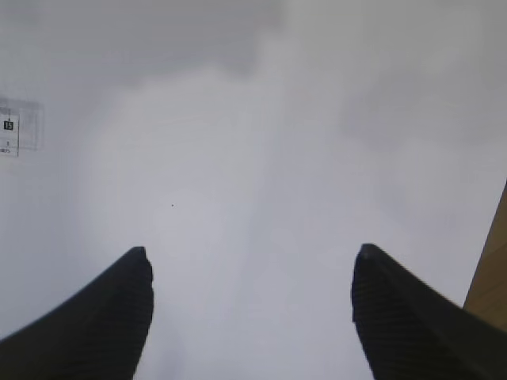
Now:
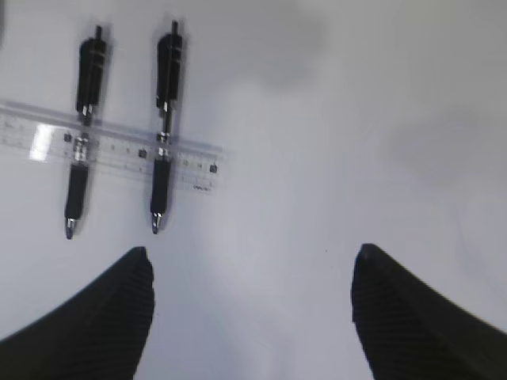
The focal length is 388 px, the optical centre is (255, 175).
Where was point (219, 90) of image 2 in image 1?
[4, 27]
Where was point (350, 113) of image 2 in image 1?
[176, 47]
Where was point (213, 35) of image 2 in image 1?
out of view
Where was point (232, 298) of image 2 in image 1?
[70, 273]
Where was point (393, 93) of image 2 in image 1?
[222, 20]
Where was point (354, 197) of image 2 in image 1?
[196, 144]
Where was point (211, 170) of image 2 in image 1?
[7, 127]
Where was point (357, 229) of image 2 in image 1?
[205, 178]
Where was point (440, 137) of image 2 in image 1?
[282, 68]
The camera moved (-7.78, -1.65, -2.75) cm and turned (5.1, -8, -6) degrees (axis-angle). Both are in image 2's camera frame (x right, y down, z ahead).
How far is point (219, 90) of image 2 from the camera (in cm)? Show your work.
Same point in image 1: (4, 27)
Lens distortion: small
Without the rotation = (4, 27) rotated by (-5.1, 8, 6) degrees = (94, 54)
Disparity in x = 94 − 219 = -125 px
Pixels from centre = 94 − 255 = -161 px
Depth = (focal length × move right − pixels from centre × move ahead) / disparity = (388 × (-7.78) − (-161) × (-2.75)) / (-125) = (-3018.64 − 442.75) / (-125) = -3461.39 / (-125) = 27.7 cm
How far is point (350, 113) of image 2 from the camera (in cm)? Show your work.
Same point in image 1: (176, 47)
Lens distortion: small
Without the rotation = (176, 47) rotated by (-5.1, 8, 6) degrees = (244, 82)
Disparity in x = 244 − 350 = -106 px
Pixels from centre = 244 − 255 = -11 px
Depth = (focal length × move right − pixels from centre × move ahead) / disparity = (388 × (-7.78) − (-11) × (-2.75)) / (-106) = (-3018.64 − 30.25) / (-106) = -3048.89 / (-106) = 28.8 cm
